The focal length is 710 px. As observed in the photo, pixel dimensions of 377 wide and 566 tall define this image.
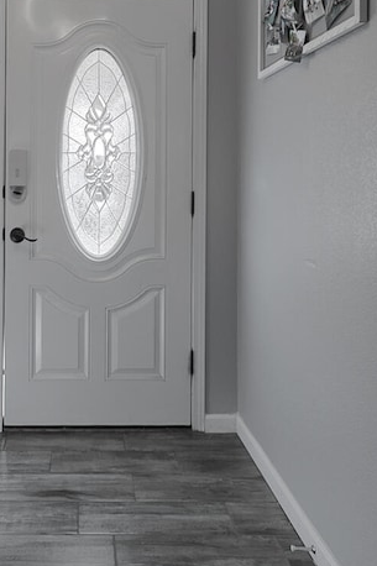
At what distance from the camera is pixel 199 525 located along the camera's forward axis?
2564mm

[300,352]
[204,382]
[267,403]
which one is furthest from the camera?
[204,382]

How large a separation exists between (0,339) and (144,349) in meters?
0.68

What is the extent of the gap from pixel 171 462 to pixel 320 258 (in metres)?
1.28

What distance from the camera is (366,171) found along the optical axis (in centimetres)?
187

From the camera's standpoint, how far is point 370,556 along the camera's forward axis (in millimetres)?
1942

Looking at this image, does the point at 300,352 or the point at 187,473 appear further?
the point at 187,473

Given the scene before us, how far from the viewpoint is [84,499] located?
8.92 ft

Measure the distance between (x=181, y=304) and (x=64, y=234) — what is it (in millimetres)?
645

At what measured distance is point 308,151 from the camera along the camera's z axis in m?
2.32

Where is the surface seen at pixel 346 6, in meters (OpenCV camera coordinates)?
(0.44, -0.76, 1.93)

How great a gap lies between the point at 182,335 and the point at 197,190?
2.26 ft

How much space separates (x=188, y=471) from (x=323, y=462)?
879 mm

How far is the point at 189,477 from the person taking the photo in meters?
2.96

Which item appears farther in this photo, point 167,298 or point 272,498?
point 167,298

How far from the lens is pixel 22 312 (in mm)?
3336

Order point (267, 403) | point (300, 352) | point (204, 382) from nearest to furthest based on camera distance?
point (300, 352), point (267, 403), point (204, 382)

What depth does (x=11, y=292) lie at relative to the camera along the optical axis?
332cm

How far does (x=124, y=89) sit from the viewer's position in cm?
326

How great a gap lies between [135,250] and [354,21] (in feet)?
5.76

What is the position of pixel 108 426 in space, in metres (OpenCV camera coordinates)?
(-0.39, 0.67, 3.46)

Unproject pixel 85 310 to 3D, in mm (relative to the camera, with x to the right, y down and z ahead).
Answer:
(-487, 127, 3376)

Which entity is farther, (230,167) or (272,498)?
(230,167)
